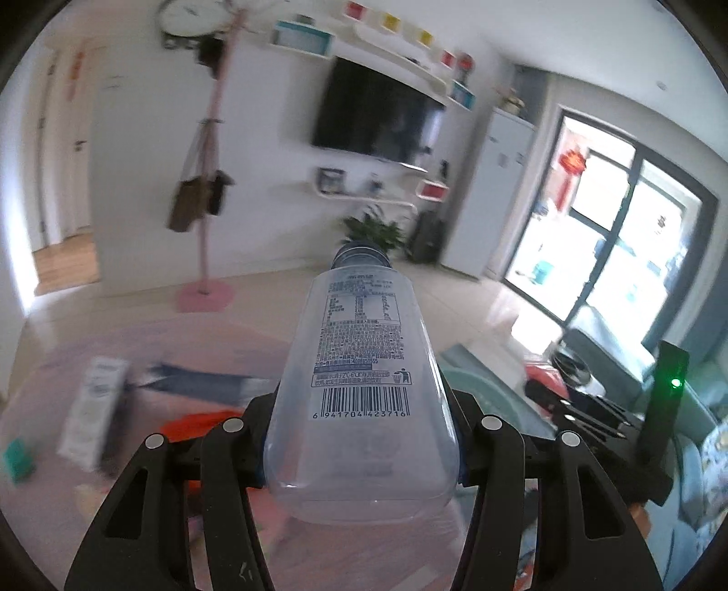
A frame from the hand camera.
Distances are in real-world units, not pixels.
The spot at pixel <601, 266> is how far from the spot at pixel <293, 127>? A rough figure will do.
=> about 10 feet
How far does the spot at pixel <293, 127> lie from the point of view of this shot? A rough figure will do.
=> about 5 feet
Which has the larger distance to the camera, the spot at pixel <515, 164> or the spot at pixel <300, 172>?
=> the spot at pixel <515, 164>
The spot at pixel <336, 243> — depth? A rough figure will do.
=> about 7 feet
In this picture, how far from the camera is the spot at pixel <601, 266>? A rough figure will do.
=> about 7 feet
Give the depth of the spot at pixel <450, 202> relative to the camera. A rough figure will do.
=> about 8 feet
